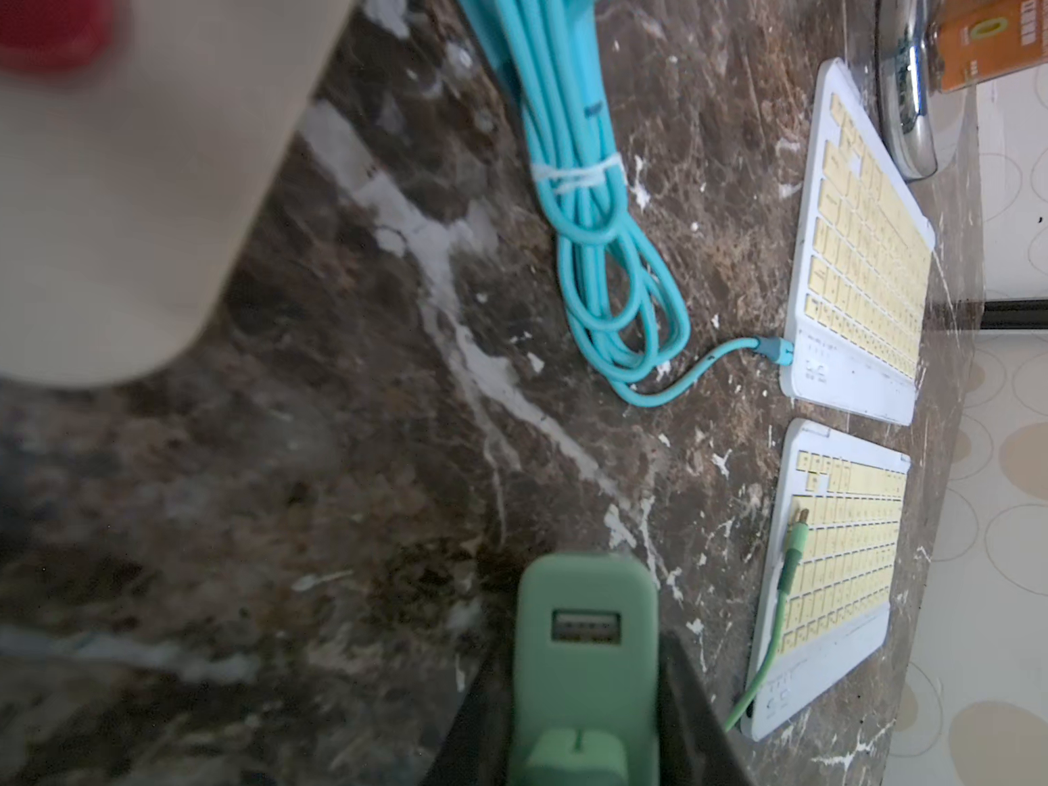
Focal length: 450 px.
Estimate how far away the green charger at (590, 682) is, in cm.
7.8
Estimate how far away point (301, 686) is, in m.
0.086
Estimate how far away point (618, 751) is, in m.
0.072
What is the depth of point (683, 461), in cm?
16.5
